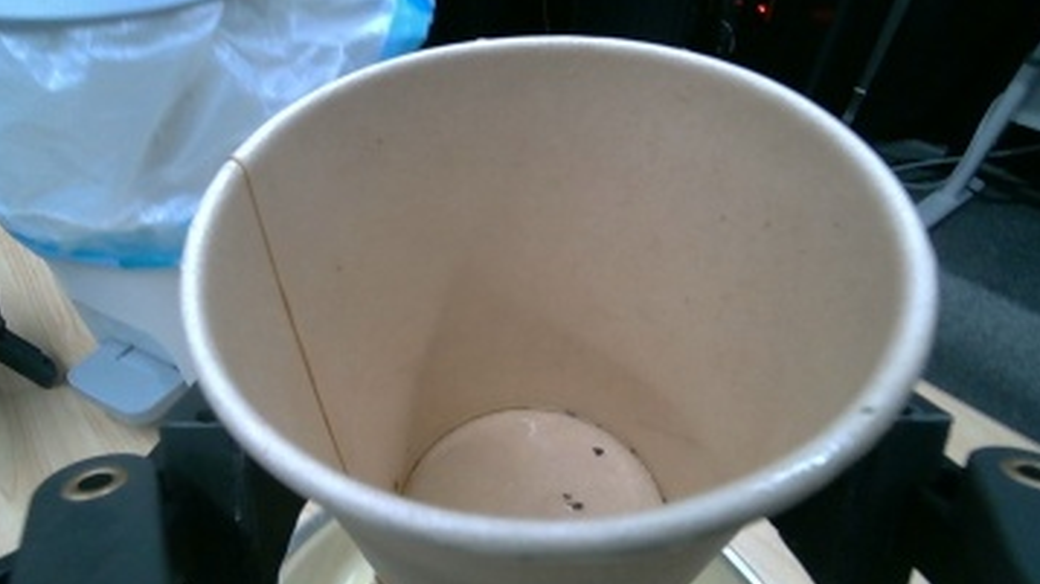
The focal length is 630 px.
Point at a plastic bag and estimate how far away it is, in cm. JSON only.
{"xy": [85, 117], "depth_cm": 23.3}
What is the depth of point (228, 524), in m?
0.07
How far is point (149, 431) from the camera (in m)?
0.38
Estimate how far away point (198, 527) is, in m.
0.07
